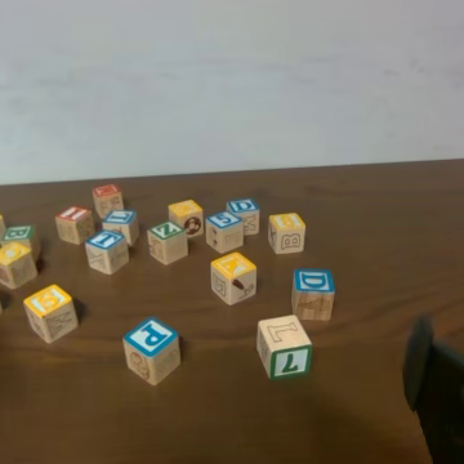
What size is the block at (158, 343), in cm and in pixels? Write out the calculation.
Real size ~ 4.1 cm
Opposite edges: (133, 369), (173, 329)
Apparent size = sqrt((173 - 133)**2 + (369 - 329)**2) = 57 px
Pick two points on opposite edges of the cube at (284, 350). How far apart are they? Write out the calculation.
Real size ~ 4.2 cm
Opposite edges: (278, 317), (290, 376)
Apparent size = sqrt((290 - 278)**2 + (376 - 317)**2) = 60 px
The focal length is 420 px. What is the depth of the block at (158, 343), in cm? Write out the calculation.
Depth = focal length * real size / apparent size = 420 * 4.1 / 57 = 30.2 cm
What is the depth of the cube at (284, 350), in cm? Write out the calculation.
Depth = focal length * real size / apparent size = 420 * 4.2 / 60 = 29.4 cm
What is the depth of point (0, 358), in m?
0.329
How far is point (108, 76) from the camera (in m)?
0.556
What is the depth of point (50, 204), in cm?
56.0
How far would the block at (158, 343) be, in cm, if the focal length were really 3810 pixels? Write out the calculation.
Depth = focal length * real size / apparent size = 3810 * 4.1 / 57 = 274.1 cm
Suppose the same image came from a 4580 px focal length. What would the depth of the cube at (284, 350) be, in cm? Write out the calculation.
Depth = focal length * real size / apparent size = 4580 * 4.2 / 60 = 320.6 cm
